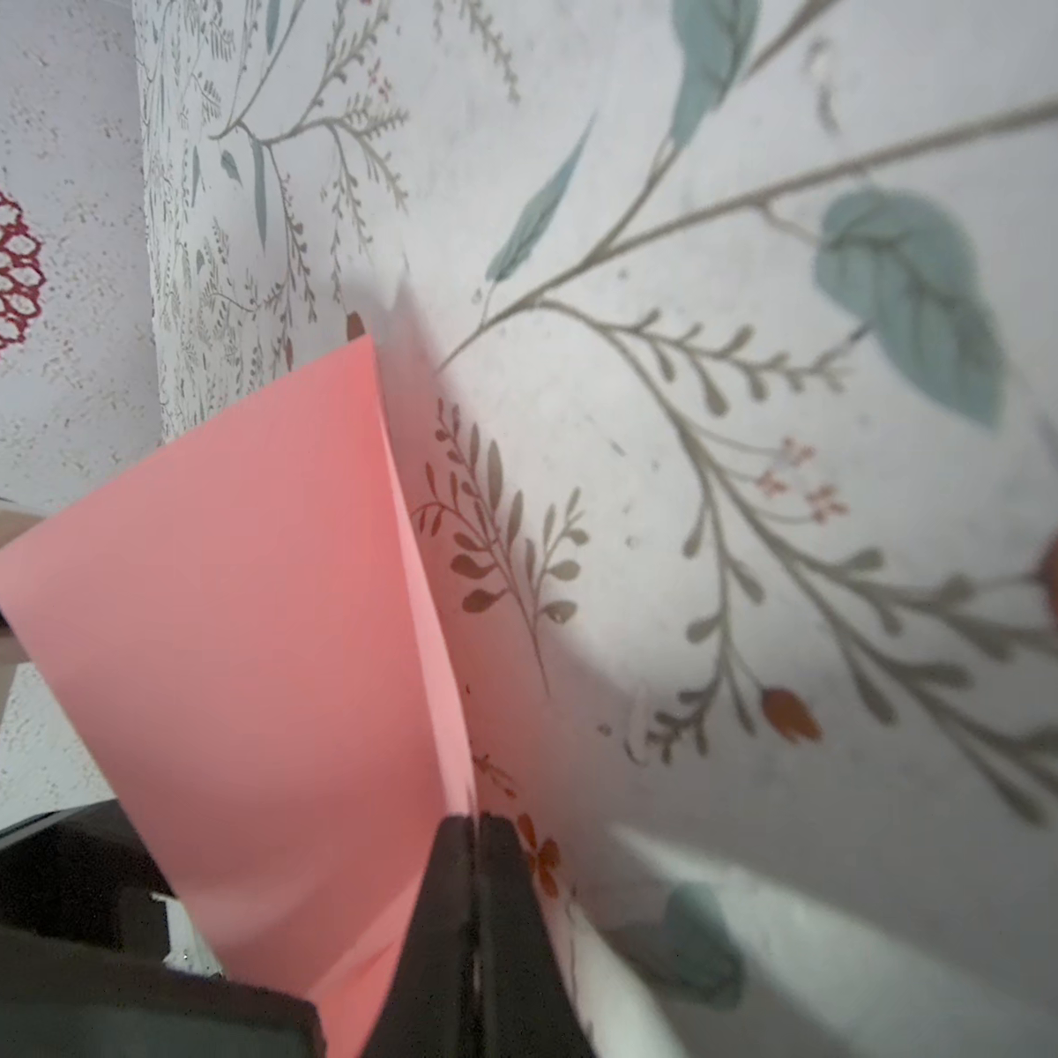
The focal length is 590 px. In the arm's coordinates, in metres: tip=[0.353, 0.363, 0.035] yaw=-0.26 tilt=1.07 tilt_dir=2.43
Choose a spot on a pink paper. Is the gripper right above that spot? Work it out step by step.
Pink paper: at (216, 604)
Going straight down, the gripper lands at: (541, 825)
Offset right in the image: about -0.041 m
Offset up in the image: about 0.034 m
Image right, in the arm's axes = (cos(yaw), sin(yaw)) = (cos(-0.26), sin(-0.26)) = (0.966, -0.257)
Image up, in the arm's axes = (-sin(yaw), cos(yaw)) = (0.257, 0.966)
Move = offset right * image right + offset up * image up = -0.041 * (0.966, -0.257) + 0.034 * (0.257, 0.966) = (-0.031, 0.043) m
Target = tip + move = (0.353, 0.363) + (-0.031, 0.043) = (0.322, 0.406) m
Length of the move = sqrt((-0.031)^2 + 0.043^2) = 0.053 m
Lined up (within 0.02 m)? 0.053 >= 0.02, so no
